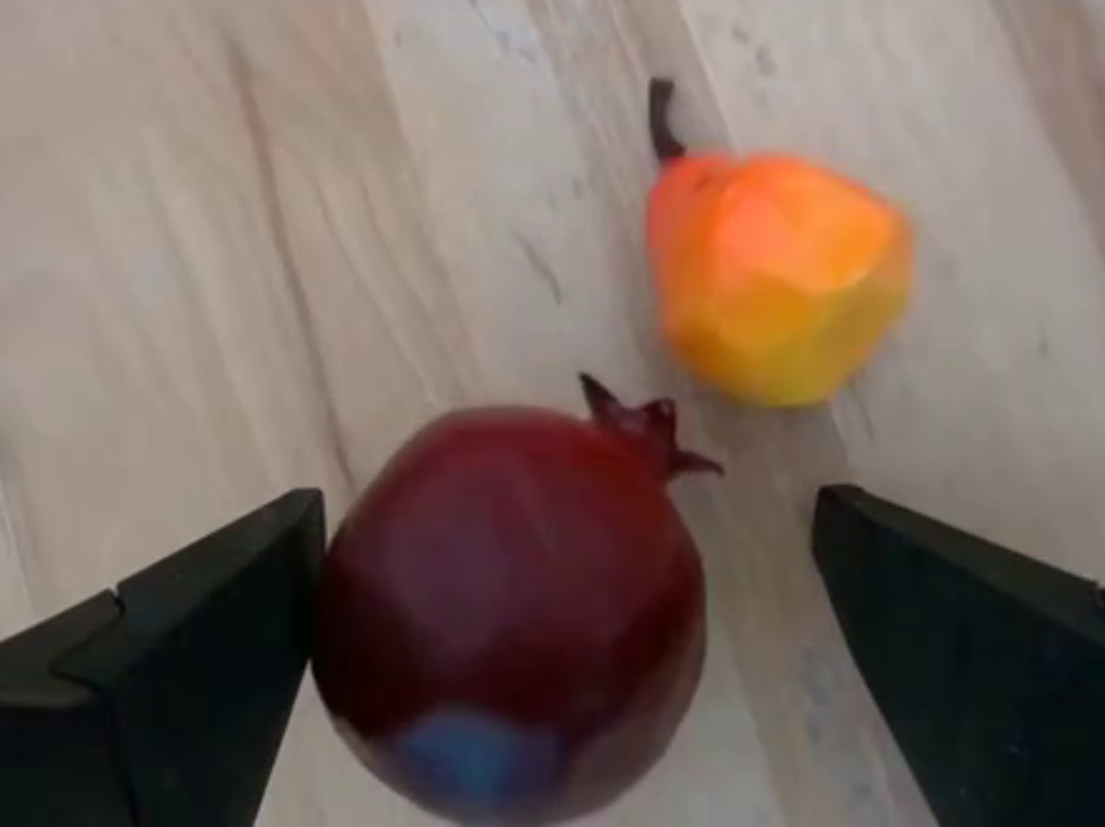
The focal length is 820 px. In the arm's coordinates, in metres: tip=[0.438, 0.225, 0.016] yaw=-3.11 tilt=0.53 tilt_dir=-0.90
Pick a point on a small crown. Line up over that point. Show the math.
Small crown: pixel (646, 428)
Spot straight below the gripper: (569, 519)
Offset right in the picture ≈ 0.008 m
Offset up in the picture ≈ 0.013 m
Picture right, in the arm's axes = (cos(yaw), sin(yaw)) = (cos(-3.11), sin(-3.11)) = (-1.000, -0.032)
Picture up, in the arm's axes = (-sin(yaw), cos(yaw)) = (0.032, -1.000)
Move = offset right * picture right + offset up * picture up = 0.008 * (-1.000, -0.032) + 0.013 * (0.032, -1.000) = (-0.008, -0.013) m
New position = tip + move = (0.438, 0.225) + (-0.008, -0.013) = (0.430, 0.212) m
Distance to move = sqrt((-0.008)^2 + (-0.013)^2) = 0.015 m
Lined up to begin with (within 0.02 m)? 0.015 < 0.02, so yes
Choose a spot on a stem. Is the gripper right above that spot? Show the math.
Stem: pixel (661, 116)
Spot straight below the gripper: (569, 519)
Offset right in the picture ≈ 0.011 m
Offset up in the picture ≈ 0.059 m
Picture right, in the arm's axes = (cos(yaw), sin(yaw)) = (cos(-3.11), sin(-3.11)) = (-1.000, -0.032)
Picture up, in the arm's axes = (-sin(yaw), cos(yaw)) = (0.032, -1.000)
Move = offset right * picture right + offset up * picture up = 0.011 * (-1.000, -0.032) + 0.059 * (0.032, -1.000) = (-0.009, -0.059) m
New position = tip + move = (0.438, 0.225) + (-0.009, -0.059) = (0.429, 0.166) m
Distance to move = sqrt((-0.009)^2 + (-0.059)^2) = 0.060 m
Lined up (within 0.02 m)? 0.060 >= 0.02, so no
